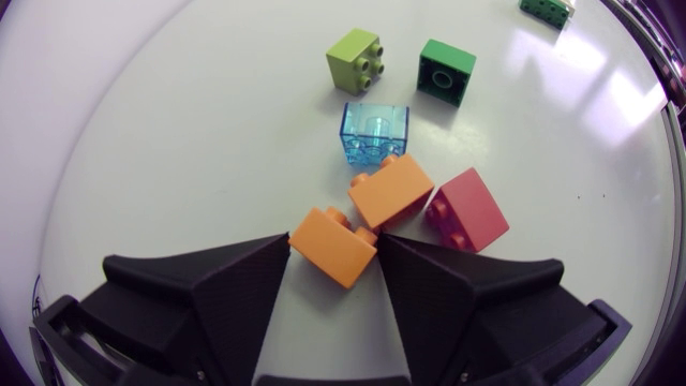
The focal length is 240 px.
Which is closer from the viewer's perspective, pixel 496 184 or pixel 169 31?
pixel 496 184

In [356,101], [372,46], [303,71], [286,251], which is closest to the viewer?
[286,251]

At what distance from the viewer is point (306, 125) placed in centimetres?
15.3

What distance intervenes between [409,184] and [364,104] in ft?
0.148

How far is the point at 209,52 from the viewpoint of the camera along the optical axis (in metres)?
0.220

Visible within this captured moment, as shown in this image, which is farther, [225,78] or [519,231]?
[225,78]

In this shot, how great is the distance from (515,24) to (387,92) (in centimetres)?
18.0

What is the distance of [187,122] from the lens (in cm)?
18.2

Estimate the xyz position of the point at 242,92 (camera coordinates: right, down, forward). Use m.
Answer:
(-0.071, -0.065, 0.178)

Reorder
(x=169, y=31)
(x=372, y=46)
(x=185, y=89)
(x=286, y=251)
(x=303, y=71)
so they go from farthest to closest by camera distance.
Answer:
(x=169, y=31)
(x=185, y=89)
(x=303, y=71)
(x=372, y=46)
(x=286, y=251)

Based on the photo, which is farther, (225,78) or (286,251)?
(225,78)

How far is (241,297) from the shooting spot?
0.061 m

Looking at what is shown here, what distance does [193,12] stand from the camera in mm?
301

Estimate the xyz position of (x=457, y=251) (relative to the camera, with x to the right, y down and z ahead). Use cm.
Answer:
(4.2, 2.6, 7.0)

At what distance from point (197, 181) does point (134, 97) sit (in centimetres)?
21.8

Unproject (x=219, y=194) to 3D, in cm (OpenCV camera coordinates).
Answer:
(-7.4, 1.3, 14.7)

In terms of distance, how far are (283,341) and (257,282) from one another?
64 mm

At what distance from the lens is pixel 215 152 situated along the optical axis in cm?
16.1

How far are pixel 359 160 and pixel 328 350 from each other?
0.102 metres

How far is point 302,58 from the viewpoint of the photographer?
0.179m

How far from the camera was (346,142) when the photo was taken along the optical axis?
0.113 m

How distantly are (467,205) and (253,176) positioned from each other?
120 millimetres

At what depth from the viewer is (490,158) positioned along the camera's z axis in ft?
0.396
